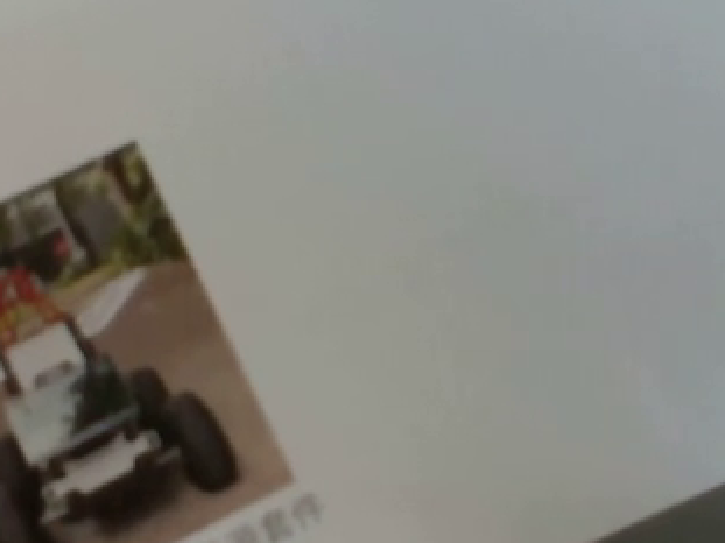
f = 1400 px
**Question:** please estimate depth for the surface at (614,106)
A. 0.120 m
B. 0.060 m
**Answer:** A

**Question:** i need the depth for the surface at (152,101)
A. 0.210 m
B. 0.062 m
C. 0.114 m
**Answer:** C

**Question:** How far is the surface at (162,248) from where the picture was taken?
A. 0.113 m
B. 0.060 m
C. 0.214 m
D. 0.405 m
**Answer:** A

**Question:** How far into the scene is the surface at (376,420), counting from the camera?
A. 0.115 m
B. 0.068 m
C. 0.194 m
**Answer:** A

